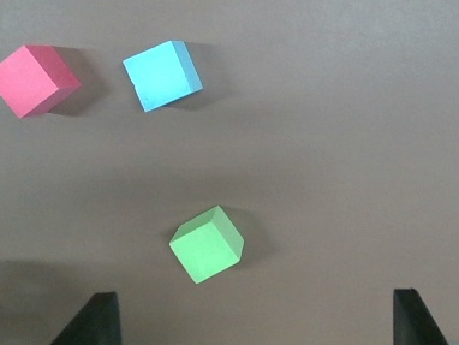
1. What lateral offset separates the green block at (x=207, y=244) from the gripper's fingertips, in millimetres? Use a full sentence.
I need to move sideways to line up with the green block at (x=207, y=244), and the move is 79 mm to the left.
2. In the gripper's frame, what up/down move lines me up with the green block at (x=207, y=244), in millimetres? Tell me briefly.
Move the gripper 117 mm down.
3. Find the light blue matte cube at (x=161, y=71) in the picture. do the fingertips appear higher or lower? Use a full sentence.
In the picture, the fingertips appear lower than the light blue matte cube at (x=161, y=71).
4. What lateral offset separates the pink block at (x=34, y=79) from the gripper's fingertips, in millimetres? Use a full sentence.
I need to move sideways to line up with the pink block at (x=34, y=79), and the move is 264 mm to the left.
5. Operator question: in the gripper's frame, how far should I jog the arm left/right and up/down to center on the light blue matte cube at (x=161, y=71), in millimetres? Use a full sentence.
It's 123 mm to the left and 80 mm up in the gripper's frame.
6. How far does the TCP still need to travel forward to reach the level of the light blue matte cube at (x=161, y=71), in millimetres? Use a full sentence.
Along the tool axis, the light blue matte cube at (x=161, y=71) sits beyond the tool tip by 351 mm.
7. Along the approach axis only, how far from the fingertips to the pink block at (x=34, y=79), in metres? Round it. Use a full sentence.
Along the gripper's pointing direction, the pink block at (x=34, y=79) lies ahead of the fingertips by 0.35 m.
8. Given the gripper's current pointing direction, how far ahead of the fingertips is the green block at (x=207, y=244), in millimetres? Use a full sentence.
The fingertips would draw level with the green block at (x=207, y=244) after a forward move of 358 mm.
